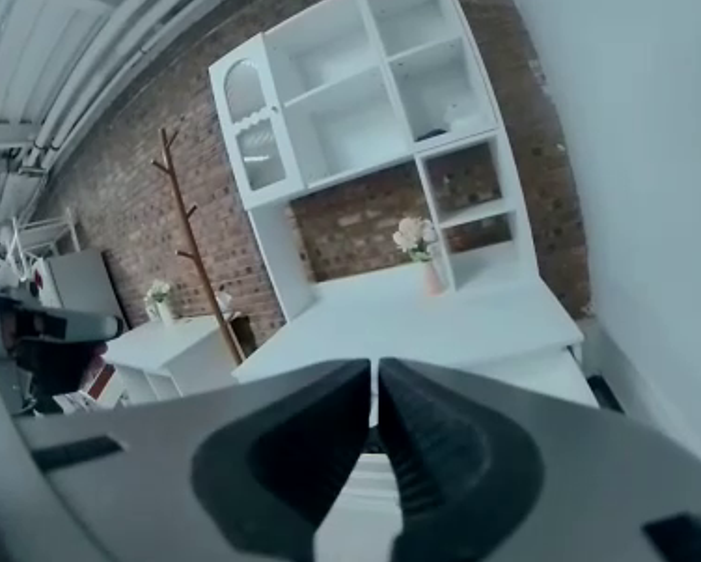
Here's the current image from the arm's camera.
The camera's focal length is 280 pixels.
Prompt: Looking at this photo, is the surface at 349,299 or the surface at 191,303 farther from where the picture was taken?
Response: the surface at 191,303

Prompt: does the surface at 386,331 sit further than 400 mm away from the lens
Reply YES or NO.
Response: YES

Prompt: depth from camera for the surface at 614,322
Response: It's 891 mm away.

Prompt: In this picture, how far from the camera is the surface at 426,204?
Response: Estimated at 1175 mm.

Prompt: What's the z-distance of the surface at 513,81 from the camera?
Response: Looks like 860 mm.

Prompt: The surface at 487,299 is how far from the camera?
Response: Looks like 849 mm.

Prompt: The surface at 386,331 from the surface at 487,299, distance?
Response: About 339 mm apart.

